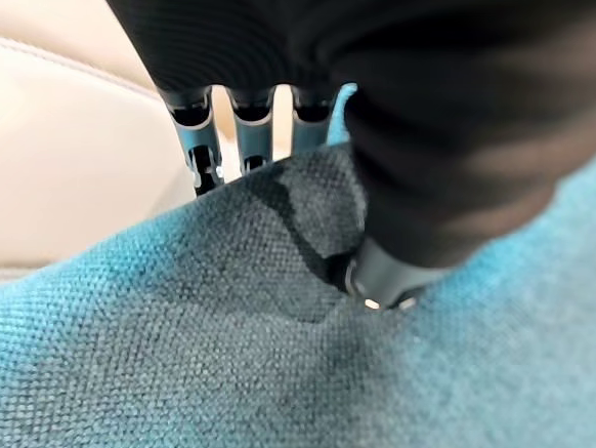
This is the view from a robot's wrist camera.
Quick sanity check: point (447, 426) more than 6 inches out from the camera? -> No.
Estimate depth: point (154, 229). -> 4.2 inches.
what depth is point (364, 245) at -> 3.4 inches.
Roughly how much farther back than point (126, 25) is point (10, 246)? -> 6.8 inches.
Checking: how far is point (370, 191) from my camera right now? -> 2.7 inches.
